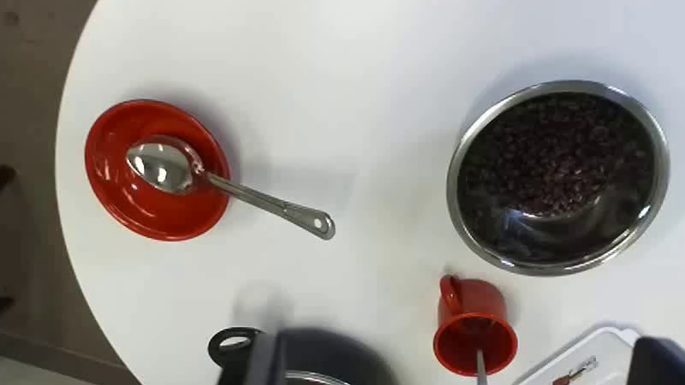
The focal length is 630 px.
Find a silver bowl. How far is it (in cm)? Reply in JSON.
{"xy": [562, 244], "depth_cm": 66.8}
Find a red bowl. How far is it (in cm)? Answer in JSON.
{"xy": [166, 216], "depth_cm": 72.6}
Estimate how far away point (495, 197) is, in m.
0.67
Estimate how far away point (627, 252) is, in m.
0.71
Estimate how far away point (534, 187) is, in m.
0.66
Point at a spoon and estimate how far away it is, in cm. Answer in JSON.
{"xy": [482, 376], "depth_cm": 74.6}
